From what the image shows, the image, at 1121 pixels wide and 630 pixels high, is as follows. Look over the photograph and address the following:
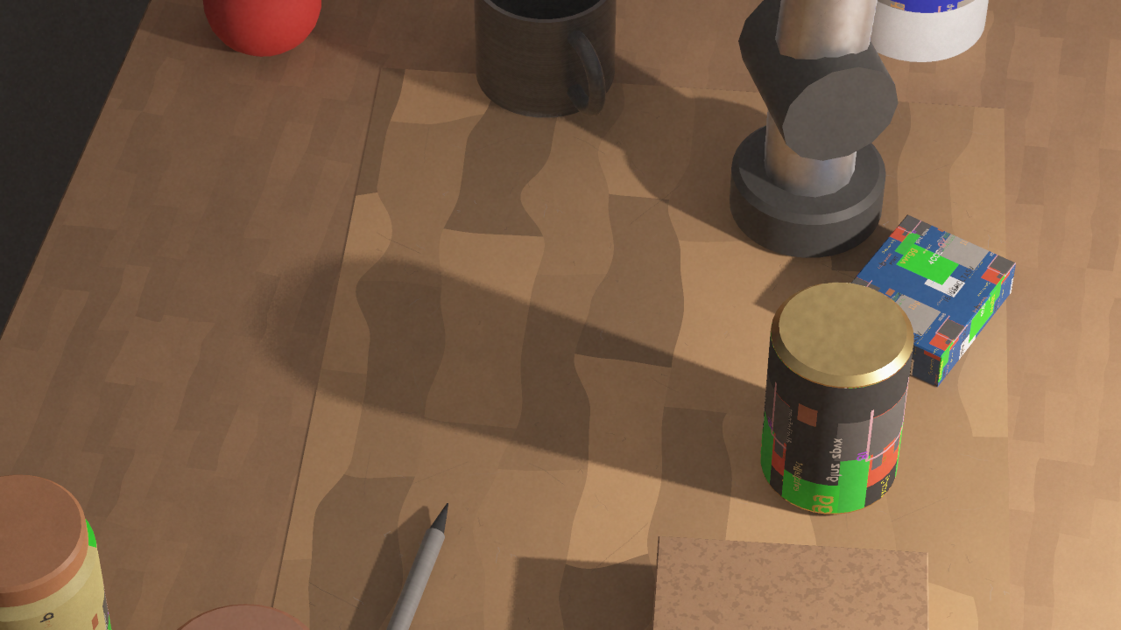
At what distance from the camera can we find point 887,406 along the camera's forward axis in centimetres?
154.3

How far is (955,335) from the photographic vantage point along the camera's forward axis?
165.4cm

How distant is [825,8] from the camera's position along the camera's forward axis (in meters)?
1.613

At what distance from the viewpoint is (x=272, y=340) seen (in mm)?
1685

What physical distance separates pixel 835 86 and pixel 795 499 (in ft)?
0.753

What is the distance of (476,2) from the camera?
1.783m

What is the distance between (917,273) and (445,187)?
287mm

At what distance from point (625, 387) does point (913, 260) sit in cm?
18.2

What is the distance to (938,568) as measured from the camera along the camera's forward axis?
1.574 meters

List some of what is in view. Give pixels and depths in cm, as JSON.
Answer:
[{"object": "mug", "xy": [546, 54], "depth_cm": 177.3}]

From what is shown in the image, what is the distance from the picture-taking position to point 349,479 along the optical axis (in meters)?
1.614

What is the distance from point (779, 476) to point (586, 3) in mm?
386

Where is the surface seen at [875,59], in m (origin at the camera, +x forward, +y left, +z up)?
(1.649, -0.174, 0.141)

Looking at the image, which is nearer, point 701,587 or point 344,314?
point 701,587

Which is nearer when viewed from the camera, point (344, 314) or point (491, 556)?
point (491, 556)

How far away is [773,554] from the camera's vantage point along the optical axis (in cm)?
153.4

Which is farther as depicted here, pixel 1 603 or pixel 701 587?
pixel 701 587

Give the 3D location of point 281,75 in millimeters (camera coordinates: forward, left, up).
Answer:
(1837, 172, 147)
